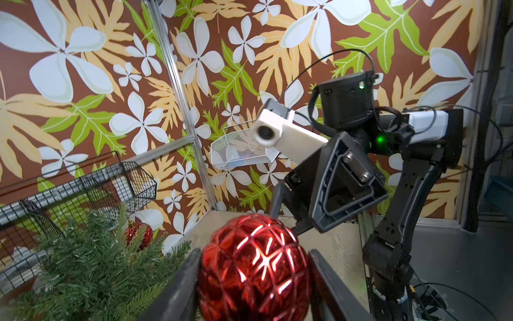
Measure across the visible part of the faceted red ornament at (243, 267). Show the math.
True size ~ 4.6 cm
Edge pixels: (200, 267), (307, 267)
Apparent size = 307 - 200 = 107 px
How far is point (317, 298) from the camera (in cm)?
6.4
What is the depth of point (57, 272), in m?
0.243
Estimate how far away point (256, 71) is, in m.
0.685
